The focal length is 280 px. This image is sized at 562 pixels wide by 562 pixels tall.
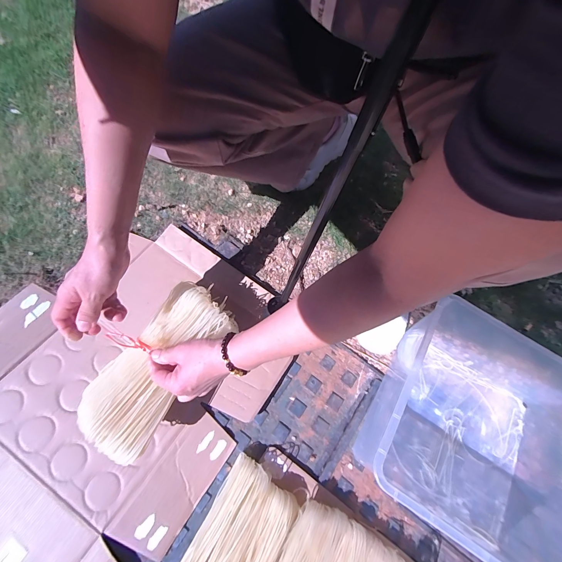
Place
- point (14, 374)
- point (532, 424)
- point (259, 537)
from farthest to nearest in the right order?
point (532, 424) > point (14, 374) > point (259, 537)

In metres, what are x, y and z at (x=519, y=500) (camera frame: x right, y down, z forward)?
(0.393, 0.362, 0.470)

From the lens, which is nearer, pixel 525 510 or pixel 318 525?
pixel 318 525

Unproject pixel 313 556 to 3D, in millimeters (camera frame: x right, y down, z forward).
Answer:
(42, 362, 375)

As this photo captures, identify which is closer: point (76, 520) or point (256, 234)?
point (76, 520)

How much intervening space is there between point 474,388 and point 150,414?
0.566 m

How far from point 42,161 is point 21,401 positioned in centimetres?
51.9

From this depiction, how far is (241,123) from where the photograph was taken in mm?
392

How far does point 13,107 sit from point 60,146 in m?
0.168

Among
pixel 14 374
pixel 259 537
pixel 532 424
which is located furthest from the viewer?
pixel 532 424

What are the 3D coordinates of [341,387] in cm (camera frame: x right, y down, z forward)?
(11.0, 19.4, 51.7)

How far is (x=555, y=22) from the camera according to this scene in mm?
96

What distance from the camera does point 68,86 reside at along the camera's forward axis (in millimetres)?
734

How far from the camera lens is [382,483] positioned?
337 mm

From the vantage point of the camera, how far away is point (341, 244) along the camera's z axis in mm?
640

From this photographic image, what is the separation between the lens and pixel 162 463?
43.5cm

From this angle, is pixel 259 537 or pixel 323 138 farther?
pixel 323 138

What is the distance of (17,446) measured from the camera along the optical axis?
0.416m

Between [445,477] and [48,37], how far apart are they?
4.549ft

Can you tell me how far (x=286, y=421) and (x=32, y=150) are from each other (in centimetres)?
81.0

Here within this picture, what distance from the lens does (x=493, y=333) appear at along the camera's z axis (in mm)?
604

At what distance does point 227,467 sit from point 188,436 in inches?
3.06

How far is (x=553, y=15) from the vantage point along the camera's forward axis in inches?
3.77
